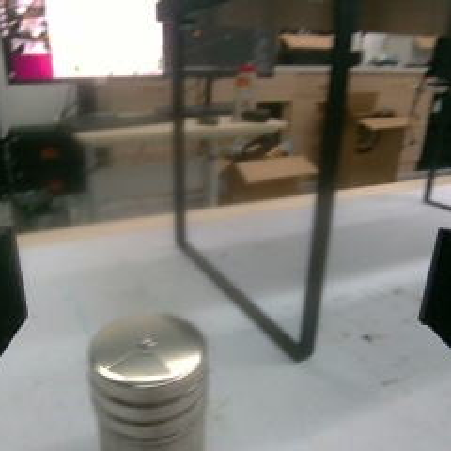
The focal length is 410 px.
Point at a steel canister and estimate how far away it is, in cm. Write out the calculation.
Location: (149, 371)
Endpoints: (91, 382), (205, 382)
Size in pixels = 205 - 91 = 114 px
Actual size ≈ 3.7 cm
Depth = focal length × actual size / size in pixels = 410 × 3.7 / 114 = 13.3 cm
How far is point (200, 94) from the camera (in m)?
2.014
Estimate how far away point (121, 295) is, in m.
0.323
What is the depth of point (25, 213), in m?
1.507
